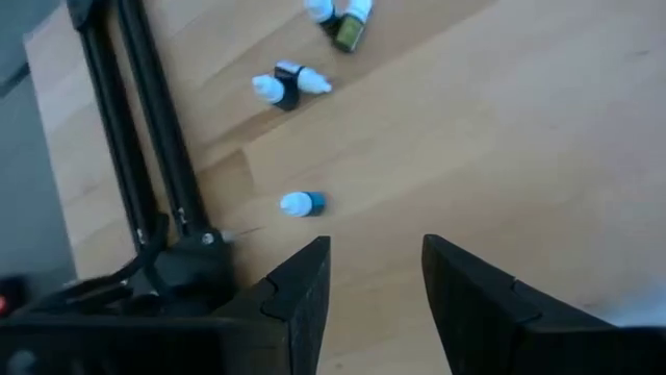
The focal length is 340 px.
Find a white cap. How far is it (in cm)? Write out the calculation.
Pixel: (269, 88)
Endpoints: (255, 76), (280, 100)
Apparent size = √((280 − 255)² + (100 − 76)²) = 35 px
True size ≈ 2.4 cm
Depth = focal length × true size / apparent size = 340 × 2.4 / 35 = 23.3 cm
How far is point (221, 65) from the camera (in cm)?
30.7
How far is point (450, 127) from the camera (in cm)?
23.5
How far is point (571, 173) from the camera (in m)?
0.21
